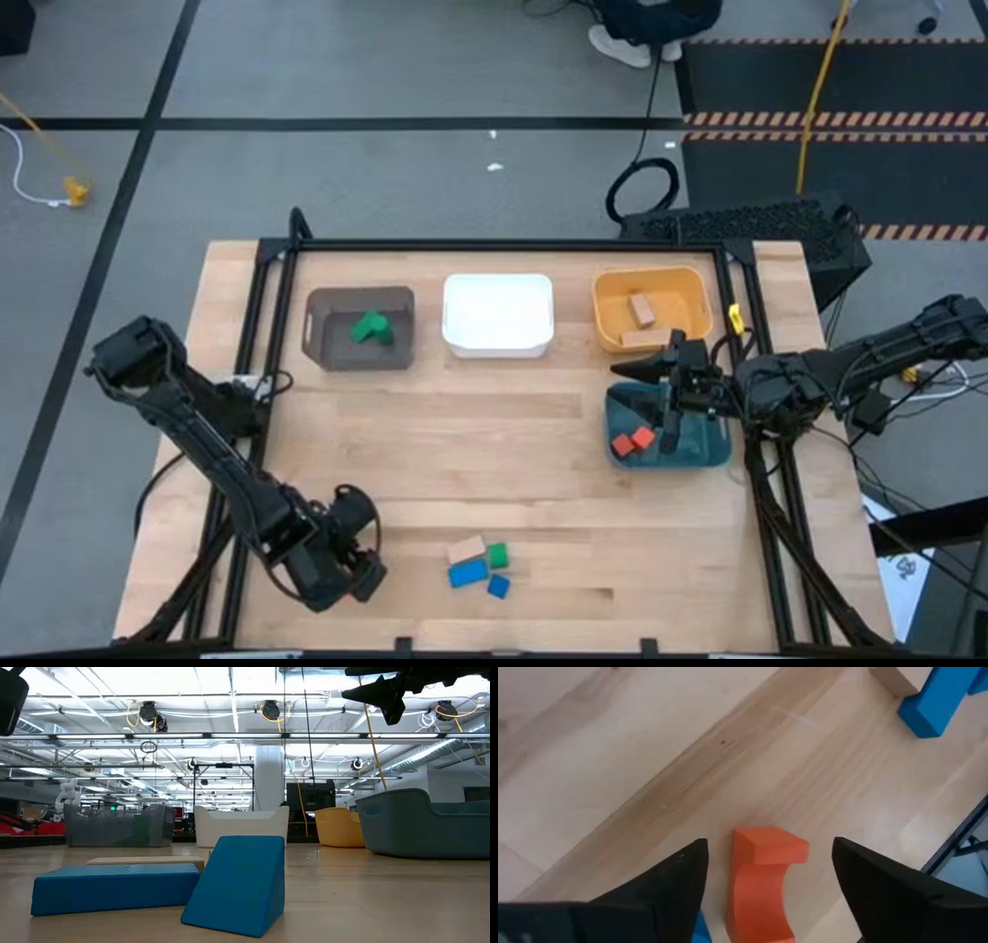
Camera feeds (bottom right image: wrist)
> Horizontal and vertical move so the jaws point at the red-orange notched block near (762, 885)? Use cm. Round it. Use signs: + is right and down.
[+0, +3]
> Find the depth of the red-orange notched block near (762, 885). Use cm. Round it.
13
